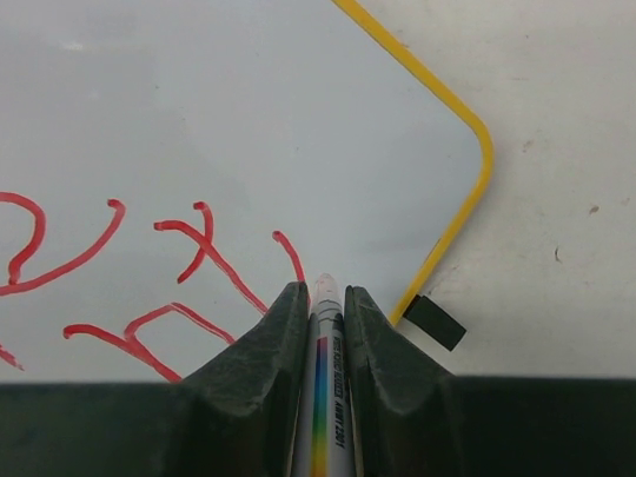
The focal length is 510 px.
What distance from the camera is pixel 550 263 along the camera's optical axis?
248 mm

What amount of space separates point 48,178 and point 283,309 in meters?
0.17

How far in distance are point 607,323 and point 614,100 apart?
0.11m

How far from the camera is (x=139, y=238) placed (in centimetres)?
23.9

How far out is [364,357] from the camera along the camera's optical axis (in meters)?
0.09

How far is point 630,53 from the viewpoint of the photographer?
0.25 metres

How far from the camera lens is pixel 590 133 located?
249 mm

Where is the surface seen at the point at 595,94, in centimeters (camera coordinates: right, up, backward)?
(14.0, 7.2, -25.1)

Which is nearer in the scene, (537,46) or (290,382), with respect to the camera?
(290,382)

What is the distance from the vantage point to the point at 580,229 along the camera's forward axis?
24.6 centimetres

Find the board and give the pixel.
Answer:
(193, 92)

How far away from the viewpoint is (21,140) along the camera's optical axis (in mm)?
237

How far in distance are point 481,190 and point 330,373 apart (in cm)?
17.7

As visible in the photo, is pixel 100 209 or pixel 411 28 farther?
pixel 411 28

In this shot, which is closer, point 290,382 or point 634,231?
point 290,382

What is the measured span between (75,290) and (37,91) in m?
0.09

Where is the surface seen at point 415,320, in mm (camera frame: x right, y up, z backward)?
(44, -37, -229)

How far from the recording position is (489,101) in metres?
0.26

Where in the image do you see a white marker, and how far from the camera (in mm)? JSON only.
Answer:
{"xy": [323, 392], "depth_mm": 97}
